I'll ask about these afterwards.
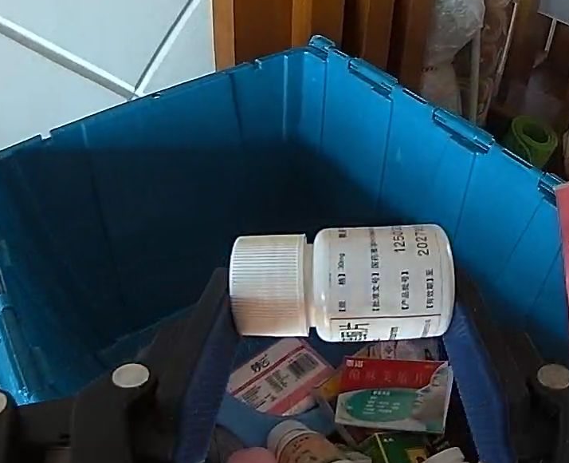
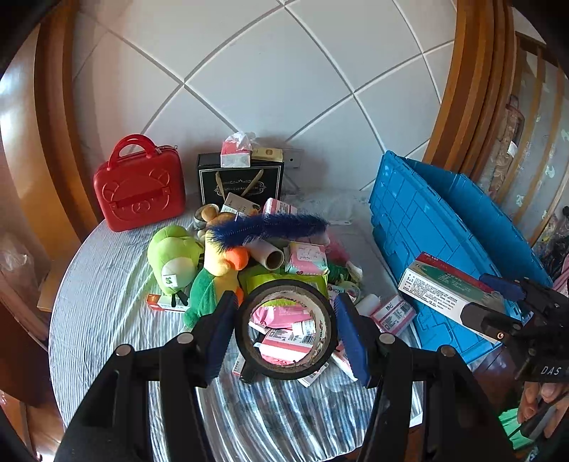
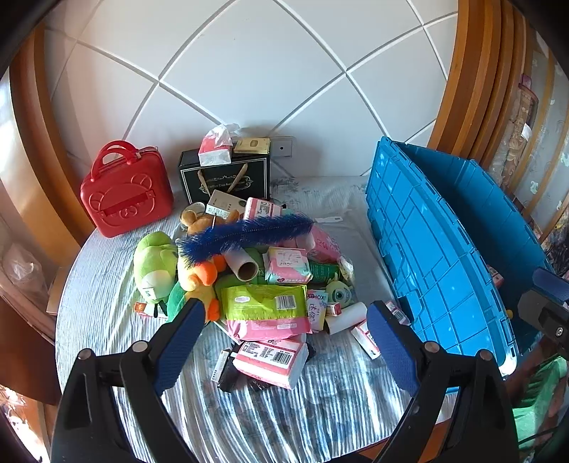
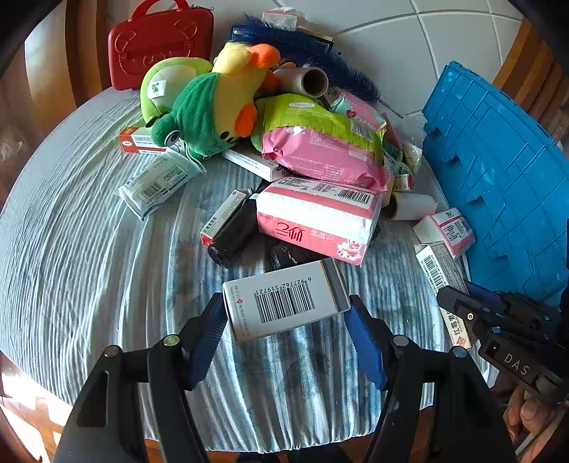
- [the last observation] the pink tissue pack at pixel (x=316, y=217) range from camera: 8 inches
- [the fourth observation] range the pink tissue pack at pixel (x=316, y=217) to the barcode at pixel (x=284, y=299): 4 inches
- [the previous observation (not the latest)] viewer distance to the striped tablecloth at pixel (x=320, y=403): 14 inches
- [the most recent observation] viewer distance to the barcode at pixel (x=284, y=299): 4 inches
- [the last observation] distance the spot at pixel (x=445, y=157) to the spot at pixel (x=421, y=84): 20 inches
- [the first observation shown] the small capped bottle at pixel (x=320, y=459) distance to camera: 15 inches
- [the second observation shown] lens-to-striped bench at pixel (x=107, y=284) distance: 18 inches
